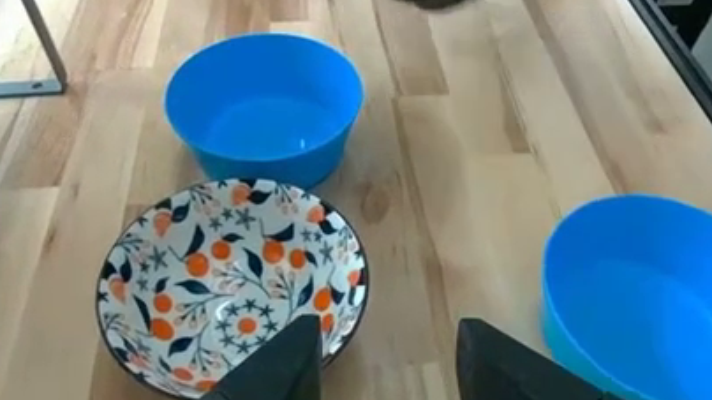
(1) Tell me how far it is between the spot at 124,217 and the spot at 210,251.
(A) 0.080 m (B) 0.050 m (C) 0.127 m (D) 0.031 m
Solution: A
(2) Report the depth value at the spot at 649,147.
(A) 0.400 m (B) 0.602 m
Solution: A
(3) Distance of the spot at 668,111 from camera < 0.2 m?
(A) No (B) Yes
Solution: A
